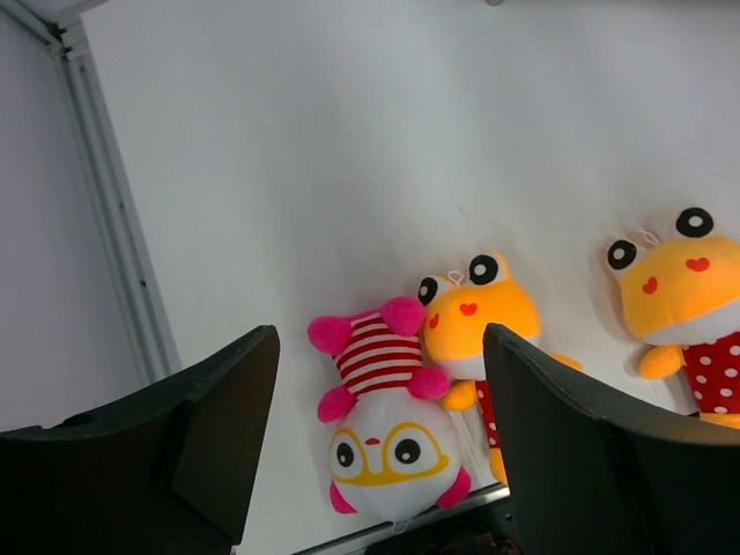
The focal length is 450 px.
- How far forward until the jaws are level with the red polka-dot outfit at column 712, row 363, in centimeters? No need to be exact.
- about 11 centimeters
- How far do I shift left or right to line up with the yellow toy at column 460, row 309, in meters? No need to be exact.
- 0.07 meters to the right
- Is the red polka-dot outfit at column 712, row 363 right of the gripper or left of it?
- right
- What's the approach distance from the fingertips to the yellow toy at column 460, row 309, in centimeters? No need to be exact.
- about 15 centimeters
